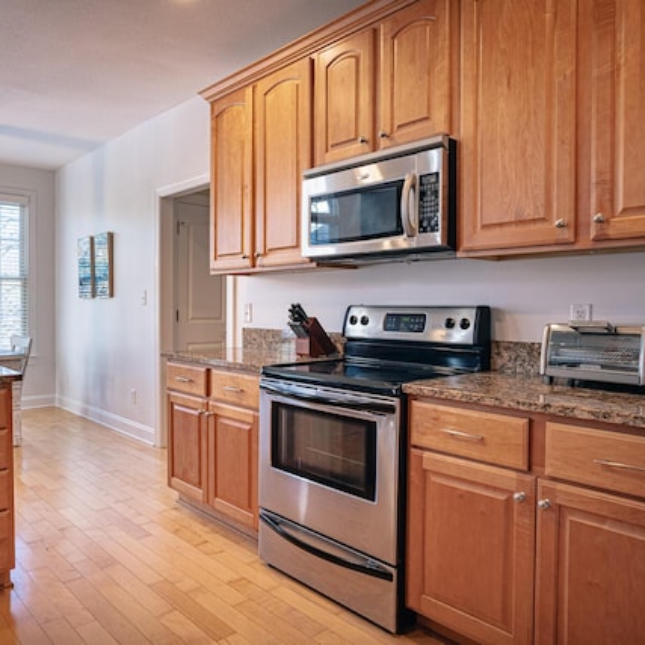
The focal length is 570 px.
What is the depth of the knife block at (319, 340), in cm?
293.4
